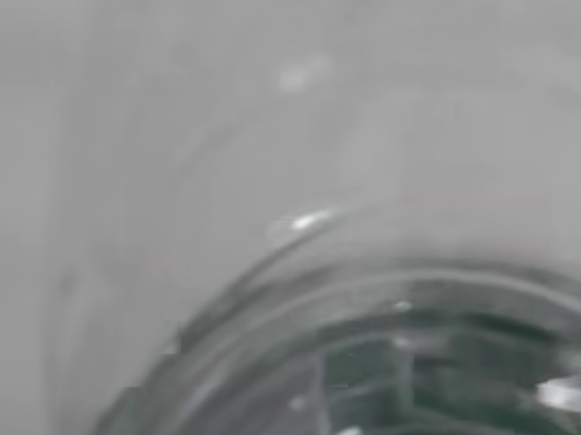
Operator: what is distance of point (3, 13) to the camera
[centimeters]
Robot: 35.8 centimetres
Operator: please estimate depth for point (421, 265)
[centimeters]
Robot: 23.3 centimetres
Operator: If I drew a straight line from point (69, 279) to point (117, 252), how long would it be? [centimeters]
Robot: 1.3 centimetres
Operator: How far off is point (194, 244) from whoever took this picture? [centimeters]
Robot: 24.4 centimetres
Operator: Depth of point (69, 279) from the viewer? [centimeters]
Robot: 23.7 centimetres
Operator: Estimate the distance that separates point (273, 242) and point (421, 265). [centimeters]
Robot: 3.6 centimetres
